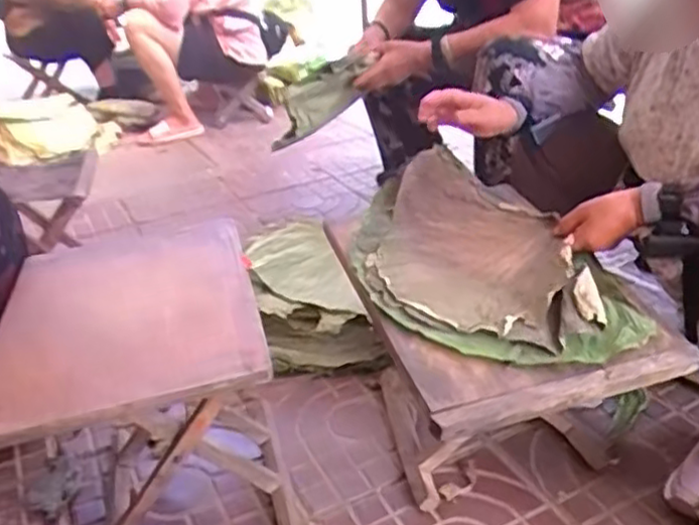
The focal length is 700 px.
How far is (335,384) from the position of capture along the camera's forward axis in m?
1.277

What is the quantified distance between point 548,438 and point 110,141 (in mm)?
1792

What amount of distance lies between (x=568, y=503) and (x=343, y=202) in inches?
47.64

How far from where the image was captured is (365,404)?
1205 millimetres

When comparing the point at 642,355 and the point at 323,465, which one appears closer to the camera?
the point at 642,355

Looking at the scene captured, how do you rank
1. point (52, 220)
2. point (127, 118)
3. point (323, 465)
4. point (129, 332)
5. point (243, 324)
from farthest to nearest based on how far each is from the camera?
point (127, 118) → point (52, 220) → point (323, 465) → point (129, 332) → point (243, 324)

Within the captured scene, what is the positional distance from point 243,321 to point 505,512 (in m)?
0.467

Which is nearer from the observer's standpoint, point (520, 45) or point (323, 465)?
point (323, 465)

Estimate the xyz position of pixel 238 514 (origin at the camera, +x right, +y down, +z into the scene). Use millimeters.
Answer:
(-164, 371, 1026)

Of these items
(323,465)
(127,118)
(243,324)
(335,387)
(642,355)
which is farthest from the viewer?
(127,118)

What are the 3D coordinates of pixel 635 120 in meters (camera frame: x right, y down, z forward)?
(0.420, -0.209, 1.023)

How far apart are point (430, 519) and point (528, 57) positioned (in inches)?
34.09

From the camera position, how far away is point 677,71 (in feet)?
3.094

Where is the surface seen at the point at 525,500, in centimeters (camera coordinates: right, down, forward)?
(25.6, 34.6, 100.6)

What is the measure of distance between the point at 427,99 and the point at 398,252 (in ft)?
0.736

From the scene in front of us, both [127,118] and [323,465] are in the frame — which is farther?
[127,118]

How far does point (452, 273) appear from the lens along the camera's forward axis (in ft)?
3.130

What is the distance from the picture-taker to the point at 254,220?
1976 millimetres

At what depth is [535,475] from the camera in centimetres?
105.0

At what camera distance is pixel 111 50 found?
2.050 metres

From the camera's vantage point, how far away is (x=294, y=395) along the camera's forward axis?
4.139 feet

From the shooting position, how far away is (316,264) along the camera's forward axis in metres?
1.427

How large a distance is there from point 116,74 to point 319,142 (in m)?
0.660
